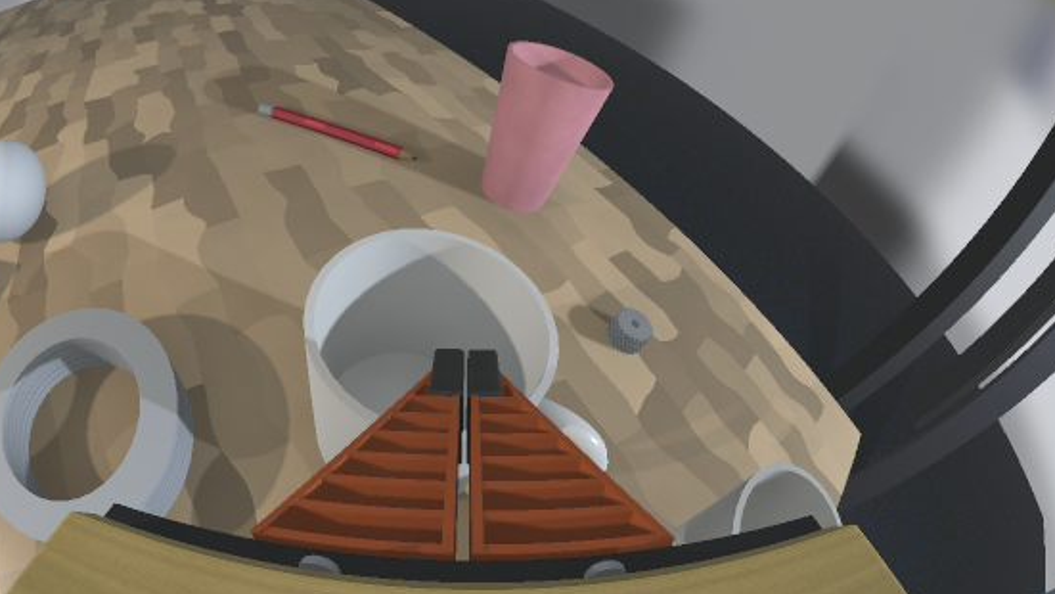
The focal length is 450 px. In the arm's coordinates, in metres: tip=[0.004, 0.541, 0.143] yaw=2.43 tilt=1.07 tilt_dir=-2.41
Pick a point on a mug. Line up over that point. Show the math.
Mug: at (416, 315)
Spot straight below the gripper: (416, 482)
Gap right in the picture ≈ -0.009 m
Gap up in the picture ≈ 0.065 m
Picture right, in the arm's axes = (cos(yaw), sin(yaw)) = (cos(2.43), sin(2.43)) = (-0.757, 0.653)
Picture up, in the arm's axes = (-sin(yaw), cos(yaw)) = (-0.653, -0.757)
Move = gap right × picture right + gap up × picture up = -0.009 × (-0.757, 0.653) + 0.065 × (-0.653, -0.757) = (-0.036, -0.055) m
Goal = tip + move = (0.004, 0.541) + (-0.036, -0.055) = (-0.032, 0.486) m
Length of the move = √((-0.036)² + (-0.055)²) = 0.066 m
Lined up before the move (within 0.02 m)? 0.066 ≥ 0.02, so no
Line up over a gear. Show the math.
Gear: at (628, 330)
Spot straight below the gripper: (416, 482)
Gap right in the picture ≈ 0.115 m
Gap up in the picture ≈ 0.092 m
Picture right, in the arm's axes = (cos(yaw), sin(yaw)) = (cos(2.43), sin(2.43)) = (-0.757, 0.653)
Picture up, in the arm's axes = (-sin(yaw), cos(yaw)) = (-0.653, -0.757)
Move = gap right × picture right + gap up × picture up = 0.115 × (-0.757, 0.653) + 0.092 × (-0.653, -0.757) = (-0.147, 0.005) m
Goal = tip + move = (0.004, 0.541) + (-0.147, 0.005) = (-0.143, 0.546) m
Length of the move = √((-0.147)² + 0.005²) = 0.147 m
Lined up before the move (within 0.02 m)? 0.147 ≥ 0.02, so no
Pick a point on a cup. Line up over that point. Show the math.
Cup: at (538, 121)
Spot straight below the gripper: (416, 482)
Gap right in the picture ≈ 0.047 m
Gap up in the picture ≈ 0.191 m
Picture right, in the arm's axes = (cos(yaw), sin(yaw)) = (cos(2.43), sin(2.43)) = (-0.757, 0.653)
Picture up, in the arm's axes = (-sin(yaw), cos(yaw)) = (-0.653, -0.757)
Move = gap right × picture right + gap up × picture up = 0.047 × (-0.757, 0.653) + 0.191 × (-0.653, -0.757) = (-0.160, -0.114) m
Goal = tip + move = (0.004, 0.541) + (-0.160, -0.114) = (-0.156, 0.427) m
Length of the move = √((-0.160)² + (-0.114)²) = 0.196 m
Lined up before the move (within 0.02 m)? 0.196 ≥ 0.02, so no
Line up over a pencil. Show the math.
Pencil: at (336, 131)
Spot straight below the gripper: (416, 482)
Gap right in the picture ≈ -0.086 m
Gap up in the picture ≈ 0.247 m
Picture right, in the arm's axes = (cos(yaw), sin(yaw)) = (cos(2.43), sin(2.43)) = (-0.757, 0.653)
Picture up, in the arm's axes = (-sin(yaw), cos(yaw)) = (-0.653, -0.757)
Move = gap right × picture right + gap up × picture up = -0.086 × (-0.757, 0.653) + 0.247 × (-0.653, -0.757) = (-0.096, -0.243) m
Goal = tip + move = (0.004, 0.541) + (-0.096, -0.243) = (-0.092, 0.298) m
Length of the move = √((-0.096)² + (-0.243)²) = 0.261 m
Lined up before the move (within 0.02 m)? 0.261 ≥ 0.02, so no
